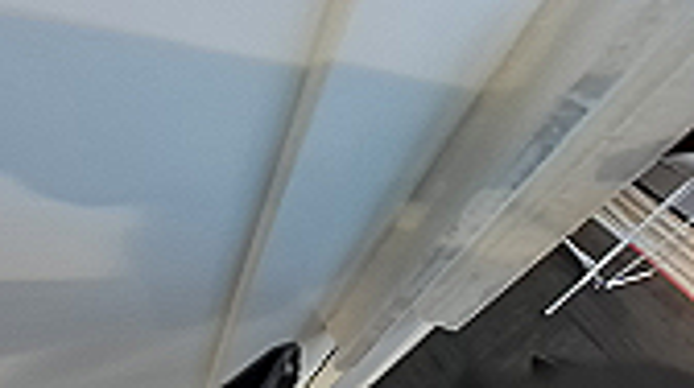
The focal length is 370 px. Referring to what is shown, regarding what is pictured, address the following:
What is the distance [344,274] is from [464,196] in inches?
2.89

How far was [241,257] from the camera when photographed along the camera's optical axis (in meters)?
0.113

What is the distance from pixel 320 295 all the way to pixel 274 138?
11.2 cm

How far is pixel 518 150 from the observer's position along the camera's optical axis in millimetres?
114

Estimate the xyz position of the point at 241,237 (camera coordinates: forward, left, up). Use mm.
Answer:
(106, 29, -9)

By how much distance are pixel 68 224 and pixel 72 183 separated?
0.033 feet

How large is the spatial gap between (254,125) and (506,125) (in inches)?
3.16

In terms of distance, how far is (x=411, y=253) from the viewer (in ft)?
0.504

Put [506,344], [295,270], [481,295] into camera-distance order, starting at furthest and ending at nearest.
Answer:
1. [506,344]
2. [481,295]
3. [295,270]

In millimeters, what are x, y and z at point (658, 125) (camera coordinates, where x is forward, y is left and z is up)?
(146, -126, 31)

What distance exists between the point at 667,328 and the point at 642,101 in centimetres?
233.1

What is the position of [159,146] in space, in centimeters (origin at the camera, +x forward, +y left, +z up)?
(6.9, 3.4, 1.1)

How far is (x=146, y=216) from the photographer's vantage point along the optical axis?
0.079 m

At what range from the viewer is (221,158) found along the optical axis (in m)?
0.080

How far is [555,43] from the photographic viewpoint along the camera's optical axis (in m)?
0.103

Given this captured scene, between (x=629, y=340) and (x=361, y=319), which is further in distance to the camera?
(x=629, y=340)

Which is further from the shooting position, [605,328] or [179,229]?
[605,328]

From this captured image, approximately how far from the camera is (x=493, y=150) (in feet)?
0.395

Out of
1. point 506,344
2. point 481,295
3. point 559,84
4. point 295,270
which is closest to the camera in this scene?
point 559,84

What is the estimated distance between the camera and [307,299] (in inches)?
6.83

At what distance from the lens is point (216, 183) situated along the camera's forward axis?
8.4 cm
